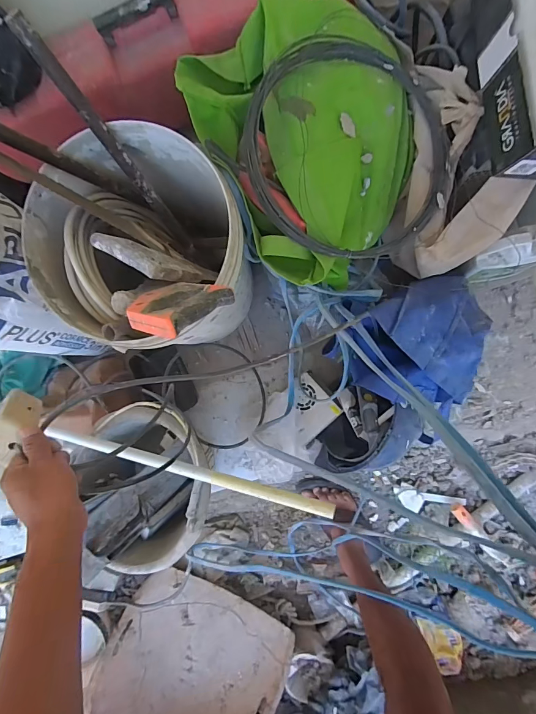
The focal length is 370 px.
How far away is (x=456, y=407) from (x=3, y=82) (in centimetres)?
106.6

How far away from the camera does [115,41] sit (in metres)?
0.671

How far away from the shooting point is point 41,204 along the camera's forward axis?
0.558m

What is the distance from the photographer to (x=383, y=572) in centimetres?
94.3

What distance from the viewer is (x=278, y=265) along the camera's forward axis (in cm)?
56.9

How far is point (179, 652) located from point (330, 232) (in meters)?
1.064

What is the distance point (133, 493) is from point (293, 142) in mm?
656

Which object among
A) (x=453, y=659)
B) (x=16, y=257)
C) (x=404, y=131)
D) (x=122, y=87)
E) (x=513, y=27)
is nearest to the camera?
(x=513, y=27)

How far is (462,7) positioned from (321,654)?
1296mm

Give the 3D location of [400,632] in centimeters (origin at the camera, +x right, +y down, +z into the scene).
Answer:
(21.4, 44.6, 59.0)

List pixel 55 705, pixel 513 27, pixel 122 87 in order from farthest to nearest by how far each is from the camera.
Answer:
pixel 122 87 > pixel 513 27 > pixel 55 705

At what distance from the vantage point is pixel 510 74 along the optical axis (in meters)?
0.454

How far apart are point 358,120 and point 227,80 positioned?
231mm

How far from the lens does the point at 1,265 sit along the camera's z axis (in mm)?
522

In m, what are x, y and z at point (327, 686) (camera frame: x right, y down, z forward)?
(0.139, 0.771, 0.850)

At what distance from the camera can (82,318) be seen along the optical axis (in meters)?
0.583

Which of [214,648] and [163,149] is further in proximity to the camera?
[214,648]

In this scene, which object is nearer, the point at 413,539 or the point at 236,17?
the point at 236,17

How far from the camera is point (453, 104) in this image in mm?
551

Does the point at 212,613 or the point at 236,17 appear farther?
the point at 212,613

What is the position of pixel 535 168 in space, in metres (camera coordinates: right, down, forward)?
(0.335, -0.235, 0.468)

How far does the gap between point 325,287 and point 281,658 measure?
0.880 metres

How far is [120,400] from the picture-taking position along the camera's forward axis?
31.70 inches
